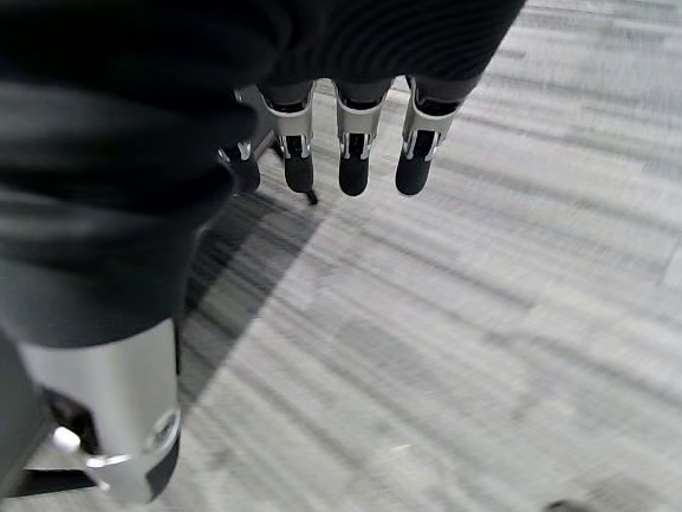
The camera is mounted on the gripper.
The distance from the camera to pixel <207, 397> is 27in.
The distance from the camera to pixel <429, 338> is 24in.
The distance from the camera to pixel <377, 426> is 22in.
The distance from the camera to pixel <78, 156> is 2in.
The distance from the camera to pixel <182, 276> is 3in.
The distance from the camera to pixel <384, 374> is 24in.
